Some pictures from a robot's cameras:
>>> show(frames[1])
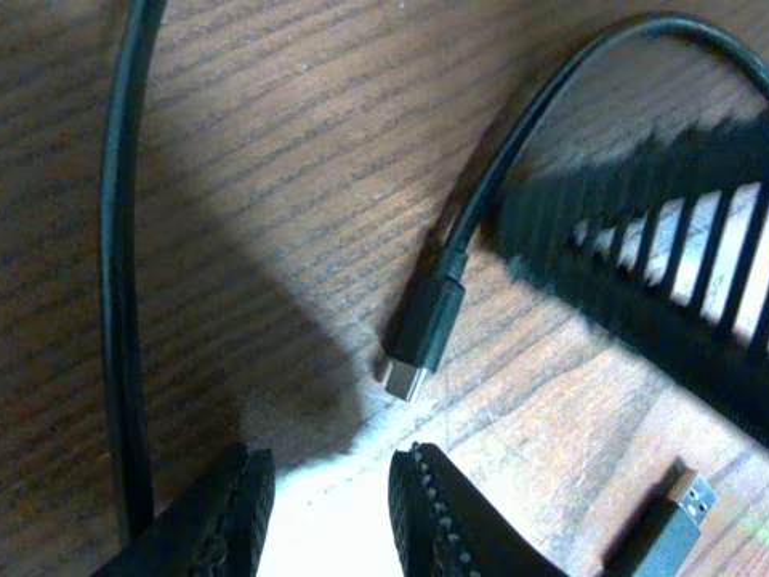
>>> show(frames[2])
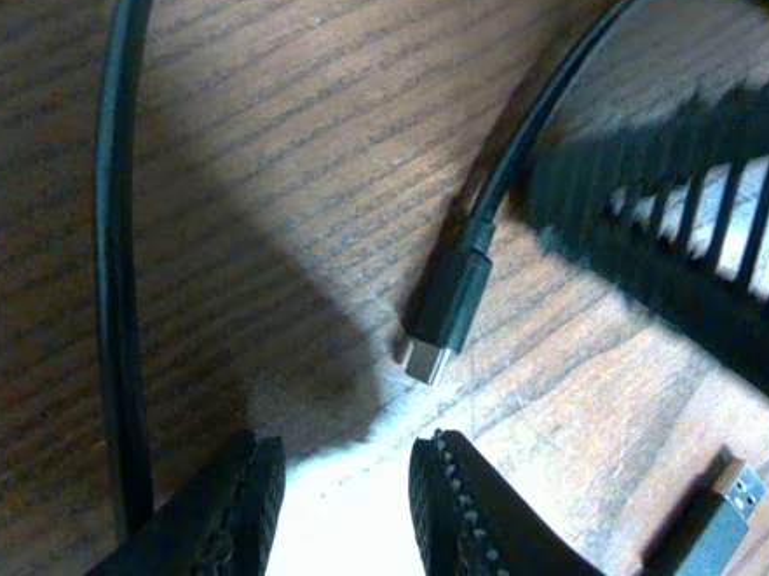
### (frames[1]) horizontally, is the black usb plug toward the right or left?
right

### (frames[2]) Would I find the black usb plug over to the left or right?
right

